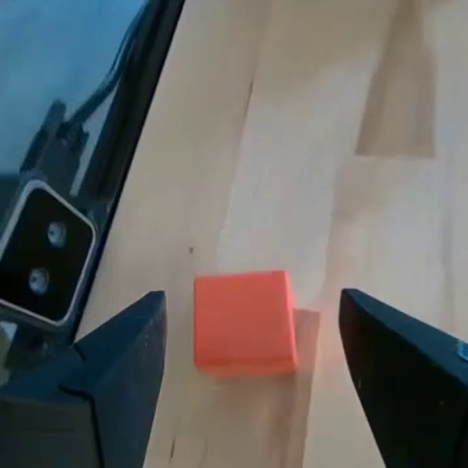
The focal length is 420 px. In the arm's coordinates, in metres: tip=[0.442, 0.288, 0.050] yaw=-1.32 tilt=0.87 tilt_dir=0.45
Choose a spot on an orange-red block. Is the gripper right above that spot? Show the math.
Orange-red block: at (246, 323)
Going straight down, the gripper lands at: (268, 326)
Gap right in the image ~ -0.007 m
Gap up in the image ~ 0.002 m
Image right, in the arm's axes = (cos(yaw), sin(yaw)) = (cos(-1.32), sin(-1.32)) = (0.248, -0.969)
Image up, in the arm's axes = (-sin(yaw), cos(yaw)) = (0.969, 0.248)
Move = gap right * image right + gap up * image up = -0.007 * (0.248, -0.969) + 0.002 * (0.969, 0.248) = (0.000, 0.007) m
Goal = tip + move = (0.442, 0.288) + (0.000, 0.007) = (0.442, 0.295) m
Distance to move = sqrt(0.000**2 + 0.007**2) = 0.007 m
Lined up (within 0.02 m)? 0.007 < 0.02, so yes
